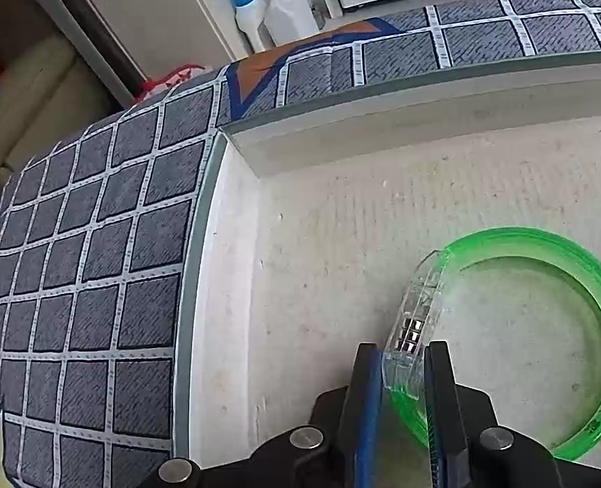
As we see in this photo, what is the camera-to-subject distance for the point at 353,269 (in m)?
0.15

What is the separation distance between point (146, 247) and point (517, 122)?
0.18 metres

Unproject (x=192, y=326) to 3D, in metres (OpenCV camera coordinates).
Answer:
(-0.037, 0.027, 0.140)

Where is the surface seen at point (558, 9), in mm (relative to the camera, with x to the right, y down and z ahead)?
(131, -131, 175)

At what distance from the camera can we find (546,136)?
0.480 feet

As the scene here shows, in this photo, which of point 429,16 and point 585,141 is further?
point 429,16

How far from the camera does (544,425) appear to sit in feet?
0.34

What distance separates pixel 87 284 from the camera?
0.722 ft

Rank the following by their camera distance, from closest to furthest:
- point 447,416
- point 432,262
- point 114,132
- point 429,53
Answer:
1. point 447,416
2. point 432,262
3. point 429,53
4. point 114,132

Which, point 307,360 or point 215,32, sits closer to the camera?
point 307,360

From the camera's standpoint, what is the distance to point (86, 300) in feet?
0.70

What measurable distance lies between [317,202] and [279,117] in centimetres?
3.8

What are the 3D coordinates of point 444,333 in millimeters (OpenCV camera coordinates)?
(46, 29, 130)

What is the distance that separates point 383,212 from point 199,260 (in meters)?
0.07

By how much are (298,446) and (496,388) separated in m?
0.07

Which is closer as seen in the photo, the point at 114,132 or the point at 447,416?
the point at 447,416

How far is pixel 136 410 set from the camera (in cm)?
17.1

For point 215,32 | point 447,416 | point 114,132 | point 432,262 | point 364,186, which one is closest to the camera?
point 447,416

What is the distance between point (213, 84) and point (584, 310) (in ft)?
0.75

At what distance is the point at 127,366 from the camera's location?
18.3cm

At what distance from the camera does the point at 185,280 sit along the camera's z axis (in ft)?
0.48

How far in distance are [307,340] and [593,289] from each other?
98 millimetres

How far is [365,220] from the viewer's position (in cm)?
16.2
